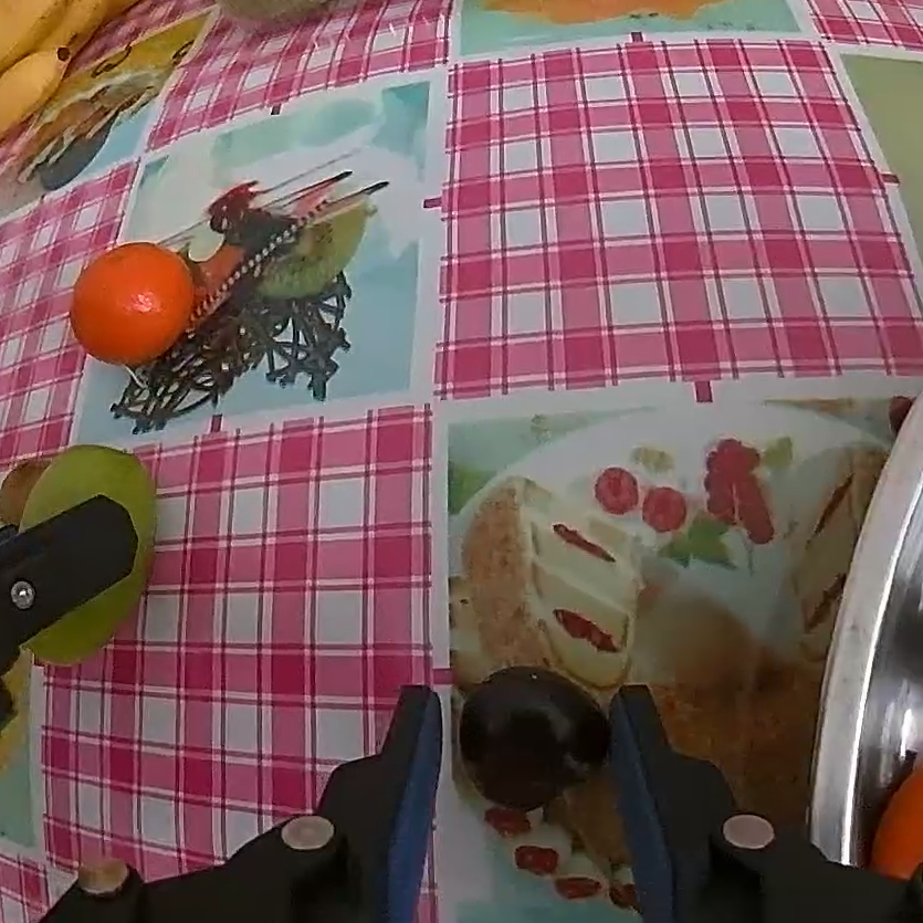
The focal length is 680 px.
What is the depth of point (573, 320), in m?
0.155
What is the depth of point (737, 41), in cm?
16.6
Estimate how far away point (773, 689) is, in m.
0.128
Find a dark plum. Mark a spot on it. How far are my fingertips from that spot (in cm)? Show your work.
Where the fingertips would meet: pixel (523, 718), depth ~ 12.9 cm
Dark plum: pixel (535, 737), depth ~ 11.5 cm
Ahead = object depth - fingertip depth = 11.5 - 12.9 = -1.4 cm
Right of the fingertips ~ 0.2 cm
Down from the fingertips ~ 0.0 cm
Distance = sqrt(ahead**2 + right**2 + down**2) = sqrt((-1.4)**2 + 0.2**2 + 0.0**2) = 1.4 cm
